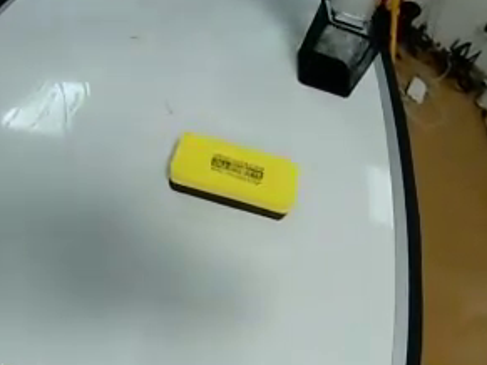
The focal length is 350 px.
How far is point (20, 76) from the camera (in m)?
0.334
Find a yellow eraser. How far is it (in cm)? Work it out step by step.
Location: (223, 173)
Edges: (173, 157), (295, 193)
Apparent size = sqrt((295 - 173)^2 + (193 - 157)^2) = 127 px
Actual size: about 10.9 cm
Distance from the camera = focal length * actual size / apparent size = 350 * 10.9 / 127 = 30.0 cm
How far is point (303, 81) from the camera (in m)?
0.400
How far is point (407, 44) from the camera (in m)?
2.014
